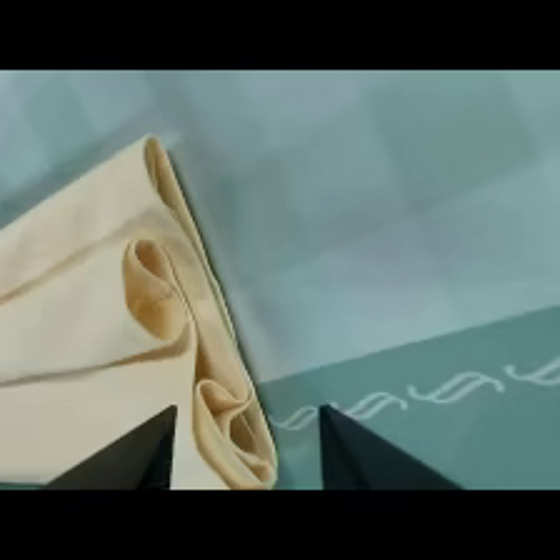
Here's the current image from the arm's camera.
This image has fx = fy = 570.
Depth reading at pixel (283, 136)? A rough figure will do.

~214mm.

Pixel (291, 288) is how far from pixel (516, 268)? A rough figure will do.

~87mm.

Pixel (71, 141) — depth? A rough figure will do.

~280mm.

